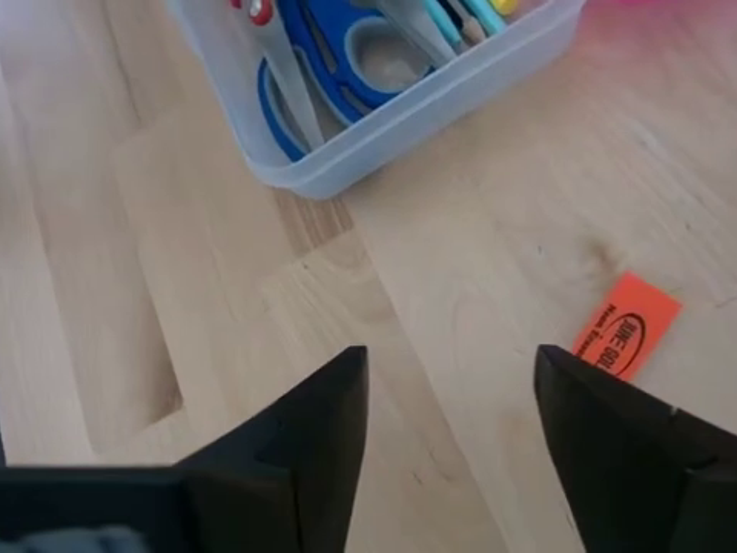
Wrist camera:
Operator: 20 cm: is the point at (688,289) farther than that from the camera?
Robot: No.
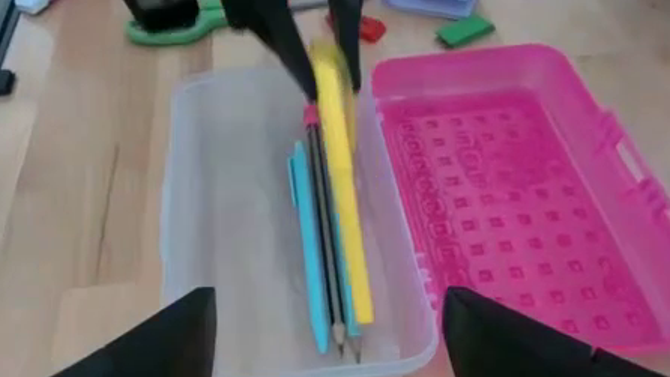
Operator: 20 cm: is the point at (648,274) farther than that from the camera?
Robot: Yes.
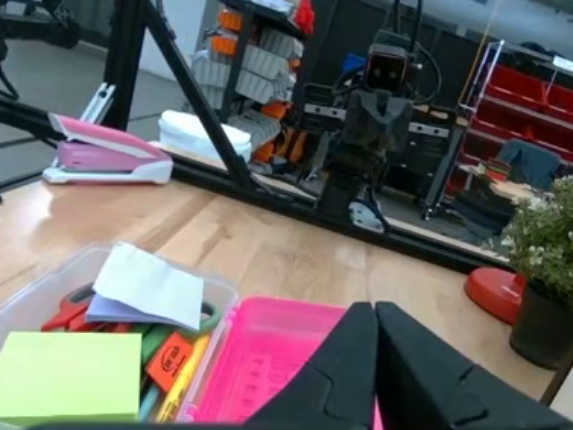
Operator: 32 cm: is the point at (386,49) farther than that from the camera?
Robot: Yes.
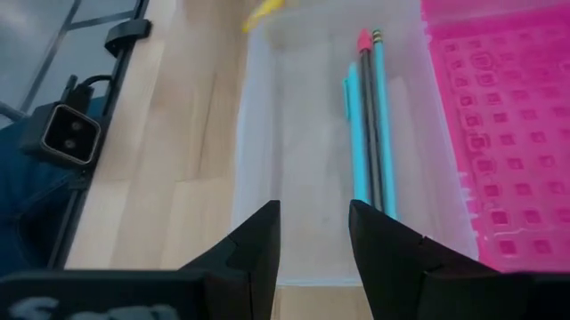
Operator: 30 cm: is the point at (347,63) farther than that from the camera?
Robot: No.
